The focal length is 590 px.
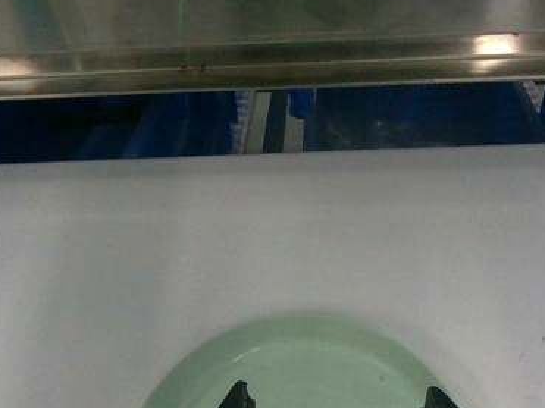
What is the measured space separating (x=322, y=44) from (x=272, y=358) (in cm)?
19.6

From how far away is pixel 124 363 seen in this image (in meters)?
0.356

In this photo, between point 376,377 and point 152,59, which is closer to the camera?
point 376,377

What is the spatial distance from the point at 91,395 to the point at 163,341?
53 mm

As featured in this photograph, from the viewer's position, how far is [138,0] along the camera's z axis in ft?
1.190

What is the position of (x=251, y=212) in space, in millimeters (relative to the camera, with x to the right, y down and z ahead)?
(-16, 7, 438)

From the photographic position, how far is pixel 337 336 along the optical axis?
0.345 meters

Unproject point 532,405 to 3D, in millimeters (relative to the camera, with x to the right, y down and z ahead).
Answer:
(146, 113, 316)

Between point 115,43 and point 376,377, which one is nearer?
point 376,377

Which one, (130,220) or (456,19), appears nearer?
(456,19)

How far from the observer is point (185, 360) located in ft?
1.092

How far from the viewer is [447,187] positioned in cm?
44.1

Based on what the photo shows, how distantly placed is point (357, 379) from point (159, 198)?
0.213m

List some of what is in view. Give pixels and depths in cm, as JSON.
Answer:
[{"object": "green plate", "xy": [294, 392], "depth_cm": 33.0}]

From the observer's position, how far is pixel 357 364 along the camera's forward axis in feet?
1.109

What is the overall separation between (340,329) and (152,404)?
11.8 centimetres

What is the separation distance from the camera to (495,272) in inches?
15.06

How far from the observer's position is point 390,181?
17.69 inches
